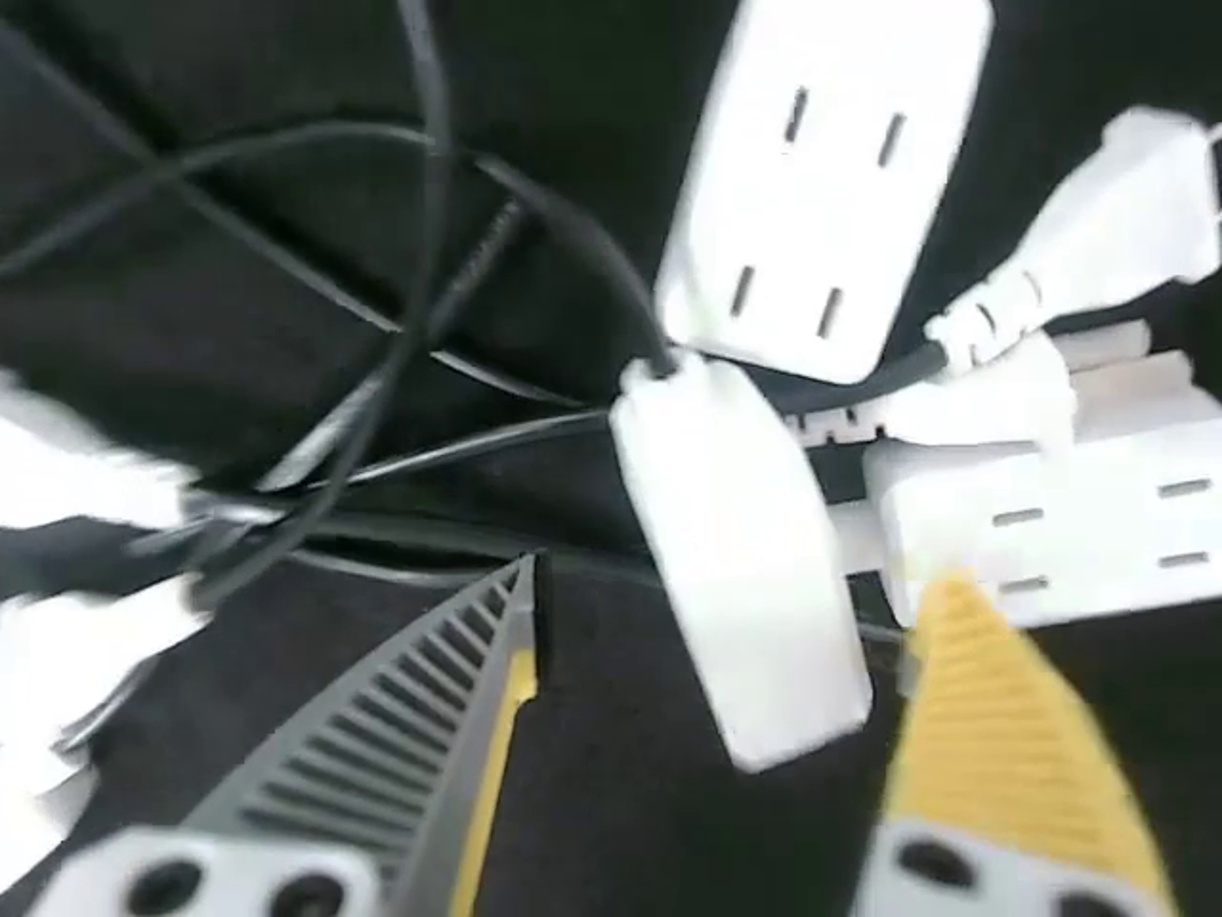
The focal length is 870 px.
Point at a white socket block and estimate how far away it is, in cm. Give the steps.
Location: (736, 553)
Edges: (662, 580), (830, 515)
Apparent span = √((830 − 662)² + (580 − 515)²) = 180 px
Actual span ≈ 2.2 cm
Distance from the camera = focal length × actual span ÷ apparent span = 870 × 2.2 ÷ 180 = 10.6 cm
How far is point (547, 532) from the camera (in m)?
0.14
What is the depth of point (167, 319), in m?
0.13
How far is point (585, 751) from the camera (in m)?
0.16
